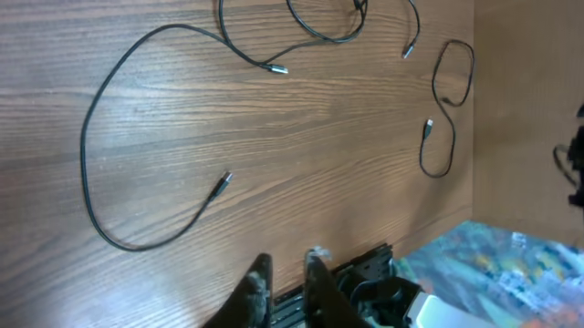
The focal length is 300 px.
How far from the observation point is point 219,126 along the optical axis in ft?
1.410

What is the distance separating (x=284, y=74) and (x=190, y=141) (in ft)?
0.611

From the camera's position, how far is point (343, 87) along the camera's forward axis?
1.823ft

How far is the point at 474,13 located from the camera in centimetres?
79.5

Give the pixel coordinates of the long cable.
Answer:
(83, 154)

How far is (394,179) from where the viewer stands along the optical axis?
67.1 cm

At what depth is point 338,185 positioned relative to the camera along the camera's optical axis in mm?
573

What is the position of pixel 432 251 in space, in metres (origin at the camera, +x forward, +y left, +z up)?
(1.053, -0.496, -0.310)

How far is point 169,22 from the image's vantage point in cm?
37.9

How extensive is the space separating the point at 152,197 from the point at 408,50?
59.1 centimetres

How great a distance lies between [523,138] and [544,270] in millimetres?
362

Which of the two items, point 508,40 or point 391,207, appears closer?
point 391,207

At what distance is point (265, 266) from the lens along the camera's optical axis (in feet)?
0.271

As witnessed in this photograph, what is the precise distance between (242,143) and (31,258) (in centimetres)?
28.3

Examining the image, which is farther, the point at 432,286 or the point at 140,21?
the point at 432,286

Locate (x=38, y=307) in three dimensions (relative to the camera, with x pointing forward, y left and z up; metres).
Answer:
(0.333, 0.288, -0.163)

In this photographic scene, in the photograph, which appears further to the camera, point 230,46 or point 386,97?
point 386,97

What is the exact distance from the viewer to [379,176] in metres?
0.639
